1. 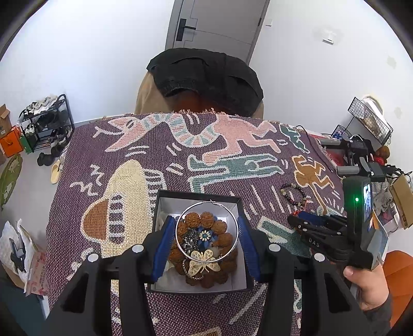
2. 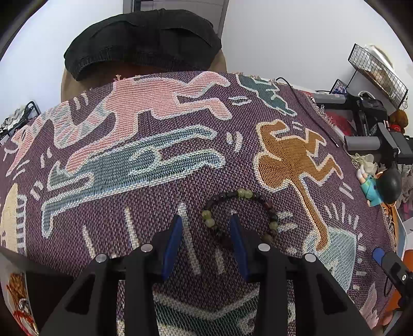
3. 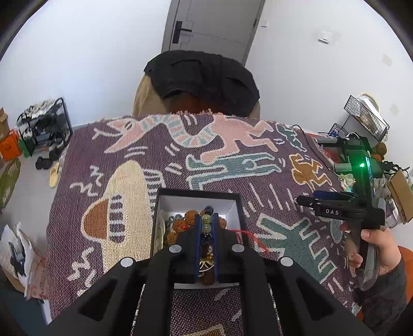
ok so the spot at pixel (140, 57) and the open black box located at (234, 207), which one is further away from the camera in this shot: spot at pixel (140, 57)
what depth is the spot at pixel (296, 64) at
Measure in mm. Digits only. 857
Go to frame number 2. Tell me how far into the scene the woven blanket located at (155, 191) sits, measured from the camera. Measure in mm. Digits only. 142
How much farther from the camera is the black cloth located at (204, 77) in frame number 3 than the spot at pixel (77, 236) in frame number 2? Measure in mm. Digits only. 419
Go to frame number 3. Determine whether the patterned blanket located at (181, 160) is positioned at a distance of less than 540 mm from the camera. Yes
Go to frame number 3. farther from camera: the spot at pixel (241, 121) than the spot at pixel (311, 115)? No
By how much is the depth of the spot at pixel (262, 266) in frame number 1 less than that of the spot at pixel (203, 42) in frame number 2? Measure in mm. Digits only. 265
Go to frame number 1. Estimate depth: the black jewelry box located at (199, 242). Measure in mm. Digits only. 186
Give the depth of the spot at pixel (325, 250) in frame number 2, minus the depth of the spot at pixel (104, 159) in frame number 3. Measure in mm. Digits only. -140
